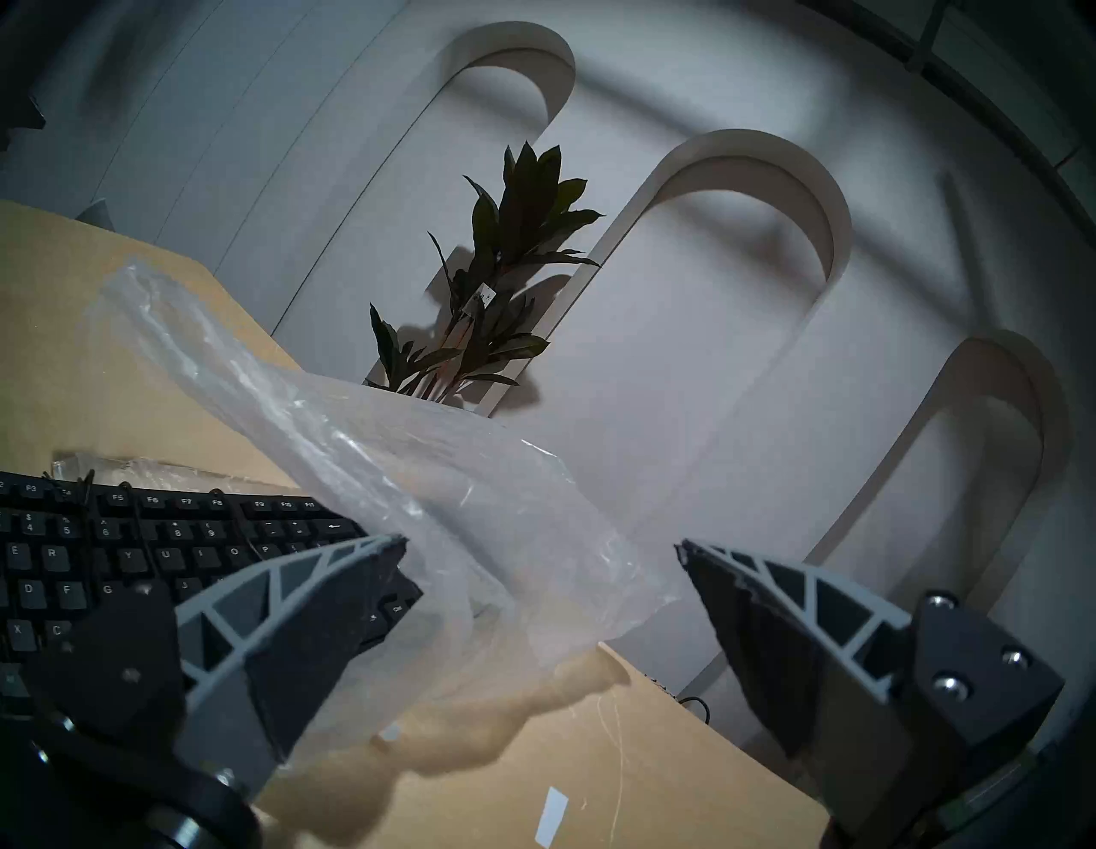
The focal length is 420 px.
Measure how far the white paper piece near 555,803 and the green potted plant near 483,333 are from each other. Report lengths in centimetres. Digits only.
147
